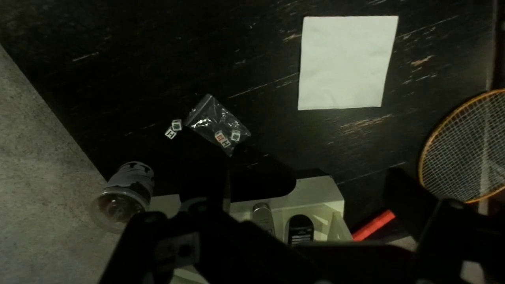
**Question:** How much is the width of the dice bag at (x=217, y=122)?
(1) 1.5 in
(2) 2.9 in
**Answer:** 2

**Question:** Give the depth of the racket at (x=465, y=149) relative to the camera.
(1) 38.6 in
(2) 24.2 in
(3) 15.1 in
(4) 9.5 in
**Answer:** 2

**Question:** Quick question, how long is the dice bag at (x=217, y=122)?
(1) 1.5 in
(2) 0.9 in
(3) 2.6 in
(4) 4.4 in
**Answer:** 4

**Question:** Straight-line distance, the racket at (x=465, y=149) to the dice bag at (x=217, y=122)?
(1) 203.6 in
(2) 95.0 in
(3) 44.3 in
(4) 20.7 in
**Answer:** 4

